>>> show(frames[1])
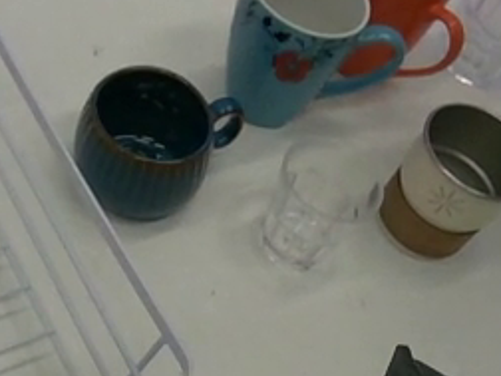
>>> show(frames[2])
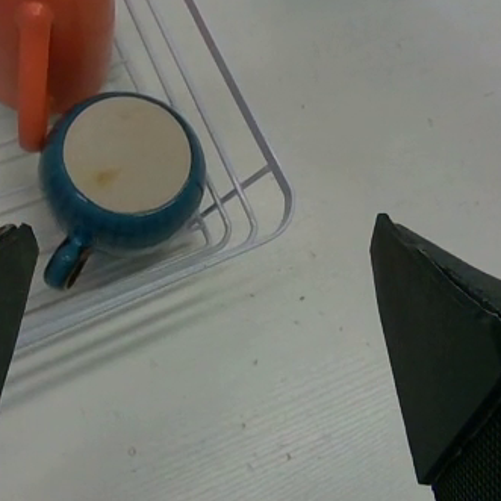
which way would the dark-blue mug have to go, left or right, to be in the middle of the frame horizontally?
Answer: right
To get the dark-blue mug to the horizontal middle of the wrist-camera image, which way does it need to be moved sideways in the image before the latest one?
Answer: right
